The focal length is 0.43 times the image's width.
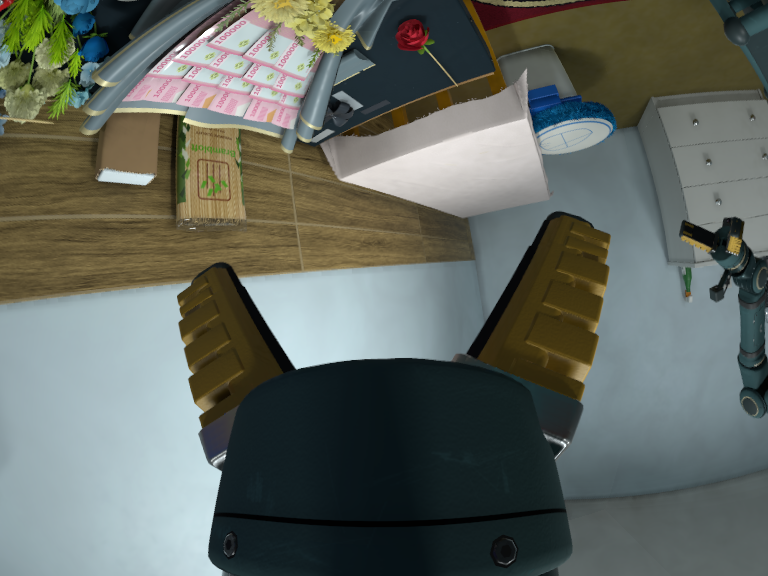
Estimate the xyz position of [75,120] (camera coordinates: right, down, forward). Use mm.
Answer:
(-496, -269, 307)

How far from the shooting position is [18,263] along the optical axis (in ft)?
0.795

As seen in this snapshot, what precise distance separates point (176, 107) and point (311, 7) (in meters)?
0.276

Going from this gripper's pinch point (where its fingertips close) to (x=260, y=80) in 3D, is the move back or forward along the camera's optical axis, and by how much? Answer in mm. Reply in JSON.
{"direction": "forward", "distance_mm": 243}

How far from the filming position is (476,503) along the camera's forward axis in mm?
32

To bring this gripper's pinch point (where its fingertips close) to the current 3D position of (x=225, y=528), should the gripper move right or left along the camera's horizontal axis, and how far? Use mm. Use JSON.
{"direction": "left", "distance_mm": 24}

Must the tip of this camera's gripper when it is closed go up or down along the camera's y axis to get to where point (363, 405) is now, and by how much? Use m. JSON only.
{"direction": "down", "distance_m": 0.023}

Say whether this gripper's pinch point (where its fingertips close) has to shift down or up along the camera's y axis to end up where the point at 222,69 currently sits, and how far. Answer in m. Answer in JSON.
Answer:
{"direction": "up", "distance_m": 0.268}

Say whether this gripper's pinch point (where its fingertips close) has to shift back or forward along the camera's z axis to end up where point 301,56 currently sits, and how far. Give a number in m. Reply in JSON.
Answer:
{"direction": "forward", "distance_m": 0.224}

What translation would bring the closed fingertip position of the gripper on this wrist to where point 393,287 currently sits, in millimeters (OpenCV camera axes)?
(31, 6, 988)

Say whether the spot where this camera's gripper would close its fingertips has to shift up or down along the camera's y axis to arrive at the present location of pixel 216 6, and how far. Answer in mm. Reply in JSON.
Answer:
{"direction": "up", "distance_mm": 284}

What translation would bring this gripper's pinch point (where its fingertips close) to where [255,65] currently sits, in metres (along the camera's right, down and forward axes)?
(-0.167, -0.280, 0.214)

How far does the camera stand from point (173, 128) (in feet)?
1.561

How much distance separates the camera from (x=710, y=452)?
1.201 metres

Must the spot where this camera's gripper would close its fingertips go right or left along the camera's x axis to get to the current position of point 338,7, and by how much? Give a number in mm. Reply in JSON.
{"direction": "left", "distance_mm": 56}

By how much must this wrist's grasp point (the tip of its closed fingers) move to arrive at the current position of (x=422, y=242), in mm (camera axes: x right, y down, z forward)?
(159, -182, 1227)

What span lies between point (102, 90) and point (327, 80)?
1.003ft

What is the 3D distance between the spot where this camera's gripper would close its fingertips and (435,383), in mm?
77

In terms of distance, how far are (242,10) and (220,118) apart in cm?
26.0

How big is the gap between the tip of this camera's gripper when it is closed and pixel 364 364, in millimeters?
74
